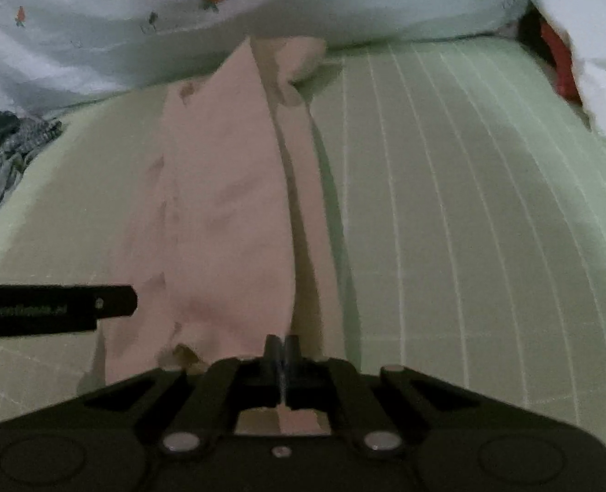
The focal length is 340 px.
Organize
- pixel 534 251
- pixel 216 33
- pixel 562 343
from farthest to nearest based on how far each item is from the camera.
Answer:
pixel 216 33 → pixel 534 251 → pixel 562 343

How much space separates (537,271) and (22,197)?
0.702m

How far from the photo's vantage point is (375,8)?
1.349 feet

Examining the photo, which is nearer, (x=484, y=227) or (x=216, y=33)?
(x=484, y=227)

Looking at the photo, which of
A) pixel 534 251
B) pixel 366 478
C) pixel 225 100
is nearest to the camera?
pixel 366 478

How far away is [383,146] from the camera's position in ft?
1.031

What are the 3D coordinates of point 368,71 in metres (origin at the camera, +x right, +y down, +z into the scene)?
(0.093, -0.242, 0.426)

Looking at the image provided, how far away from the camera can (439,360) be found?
18.3cm

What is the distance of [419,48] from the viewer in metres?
0.465

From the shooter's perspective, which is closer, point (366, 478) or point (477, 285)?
point (366, 478)

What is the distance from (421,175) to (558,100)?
0.284 meters

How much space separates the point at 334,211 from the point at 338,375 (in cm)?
19.4

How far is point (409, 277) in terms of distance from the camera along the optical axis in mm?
223

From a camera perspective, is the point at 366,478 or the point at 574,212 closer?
the point at 366,478

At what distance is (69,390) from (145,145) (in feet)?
1.094

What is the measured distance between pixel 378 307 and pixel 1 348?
0.383 metres

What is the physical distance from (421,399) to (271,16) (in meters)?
0.519

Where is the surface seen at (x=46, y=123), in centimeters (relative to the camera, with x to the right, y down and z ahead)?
(-54.1, -27.2, 55.0)

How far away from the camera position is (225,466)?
47 millimetres

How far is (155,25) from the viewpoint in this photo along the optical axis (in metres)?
0.435

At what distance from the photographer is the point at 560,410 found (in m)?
0.146

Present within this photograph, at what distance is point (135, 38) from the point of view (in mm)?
461

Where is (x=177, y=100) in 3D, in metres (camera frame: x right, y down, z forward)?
(-0.170, -0.202, 0.421)
